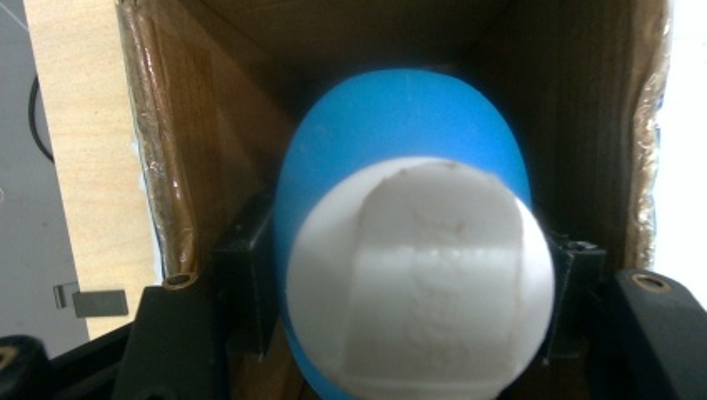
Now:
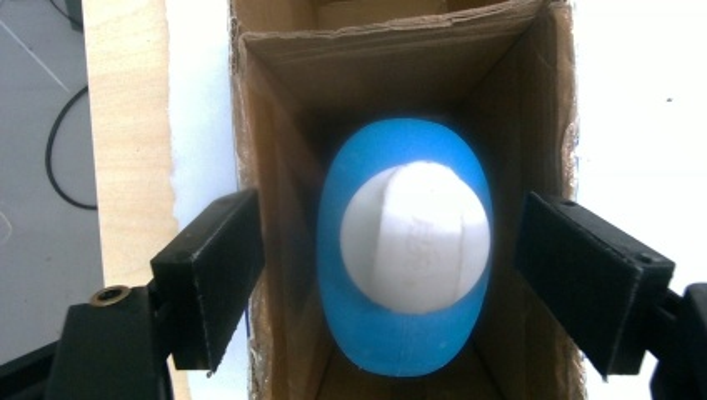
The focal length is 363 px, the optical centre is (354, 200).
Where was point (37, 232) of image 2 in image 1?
[29, 197]
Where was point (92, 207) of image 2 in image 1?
hidden
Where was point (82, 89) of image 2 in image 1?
hidden
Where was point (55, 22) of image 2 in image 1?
out of view
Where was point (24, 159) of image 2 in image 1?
[5, 120]
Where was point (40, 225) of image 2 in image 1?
[32, 190]
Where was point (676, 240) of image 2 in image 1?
out of view
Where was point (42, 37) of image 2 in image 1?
out of view
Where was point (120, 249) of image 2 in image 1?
[88, 225]
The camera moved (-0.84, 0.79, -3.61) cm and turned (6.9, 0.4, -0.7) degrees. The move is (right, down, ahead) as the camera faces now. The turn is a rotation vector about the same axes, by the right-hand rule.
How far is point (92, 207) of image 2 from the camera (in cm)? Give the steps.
In image 1: hidden, so can't triangulate
Depth ≈ 101.8 cm
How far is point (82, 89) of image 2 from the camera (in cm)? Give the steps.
In image 1: hidden, so can't triangulate
Depth ≈ 101.2 cm
